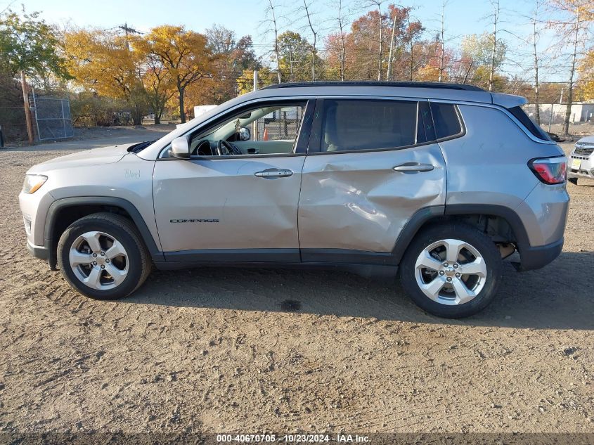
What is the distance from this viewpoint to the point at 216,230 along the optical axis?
3.82 meters

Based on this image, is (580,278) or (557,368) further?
(580,278)

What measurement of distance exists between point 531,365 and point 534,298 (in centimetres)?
126

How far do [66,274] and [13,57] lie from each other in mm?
33524

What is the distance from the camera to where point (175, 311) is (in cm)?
388

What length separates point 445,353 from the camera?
3254mm

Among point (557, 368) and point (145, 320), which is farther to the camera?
point (145, 320)

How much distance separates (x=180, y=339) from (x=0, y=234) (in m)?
4.22

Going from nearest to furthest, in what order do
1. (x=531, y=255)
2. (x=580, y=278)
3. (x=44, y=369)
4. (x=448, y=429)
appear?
(x=448, y=429) → (x=44, y=369) → (x=531, y=255) → (x=580, y=278)

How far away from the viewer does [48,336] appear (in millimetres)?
3455

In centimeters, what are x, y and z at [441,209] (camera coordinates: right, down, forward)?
(113, -10, 354)

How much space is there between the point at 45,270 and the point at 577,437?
483cm

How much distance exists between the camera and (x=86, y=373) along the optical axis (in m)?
2.99

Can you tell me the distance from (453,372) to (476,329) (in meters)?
0.72

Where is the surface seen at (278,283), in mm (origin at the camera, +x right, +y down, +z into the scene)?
(-181, 606, 4465)

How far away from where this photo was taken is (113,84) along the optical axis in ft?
140

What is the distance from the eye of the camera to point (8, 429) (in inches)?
97.1

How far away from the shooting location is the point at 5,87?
23.6 metres

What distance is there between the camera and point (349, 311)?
12.8 feet

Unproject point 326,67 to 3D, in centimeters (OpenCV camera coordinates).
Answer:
(108, -565, 1647)

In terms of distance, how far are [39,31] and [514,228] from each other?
37.3 meters

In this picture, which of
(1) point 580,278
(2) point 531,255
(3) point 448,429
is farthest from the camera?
(1) point 580,278

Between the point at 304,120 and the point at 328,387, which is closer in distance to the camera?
the point at 328,387
